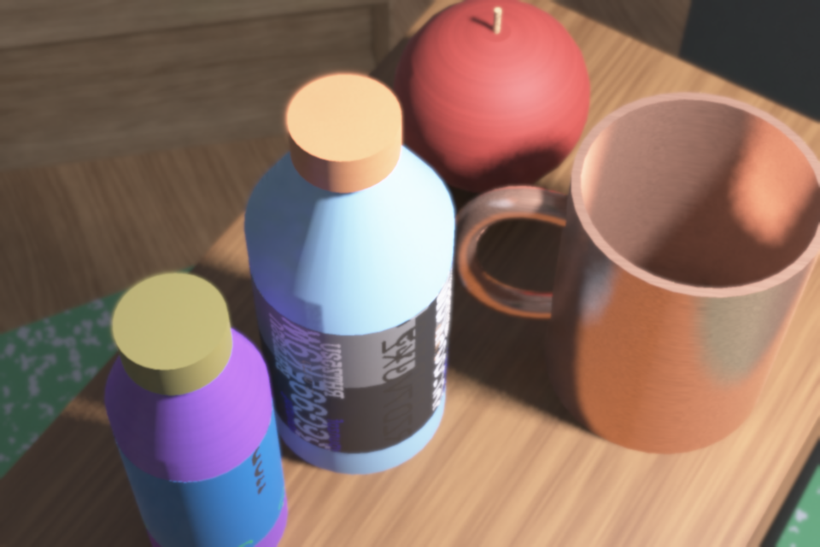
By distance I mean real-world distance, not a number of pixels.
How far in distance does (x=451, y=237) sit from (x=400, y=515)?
110 mm

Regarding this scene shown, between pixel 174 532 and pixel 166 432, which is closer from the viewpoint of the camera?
pixel 166 432

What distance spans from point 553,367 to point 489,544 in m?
0.065

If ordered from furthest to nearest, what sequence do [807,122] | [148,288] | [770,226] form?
[807,122], [770,226], [148,288]

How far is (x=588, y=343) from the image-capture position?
0.449 m

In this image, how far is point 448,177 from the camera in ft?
1.696

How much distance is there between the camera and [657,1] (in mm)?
2503

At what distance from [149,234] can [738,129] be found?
1.829 meters

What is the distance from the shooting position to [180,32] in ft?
7.590

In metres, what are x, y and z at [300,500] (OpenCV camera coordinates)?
(-0.036, 0.075, 0.470)

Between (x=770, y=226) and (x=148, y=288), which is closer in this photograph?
(x=148, y=288)

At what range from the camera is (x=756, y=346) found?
43.3 centimetres

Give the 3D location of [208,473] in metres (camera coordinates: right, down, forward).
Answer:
(-0.056, 0.056, 0.395)

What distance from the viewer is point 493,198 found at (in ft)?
1.445

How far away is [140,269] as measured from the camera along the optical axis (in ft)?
7.118

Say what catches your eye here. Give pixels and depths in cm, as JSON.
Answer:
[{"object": "mug", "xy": [677, 225], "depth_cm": 49.7}]

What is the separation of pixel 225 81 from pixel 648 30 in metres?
0.732

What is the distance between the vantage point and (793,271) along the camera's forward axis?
407 millimetres
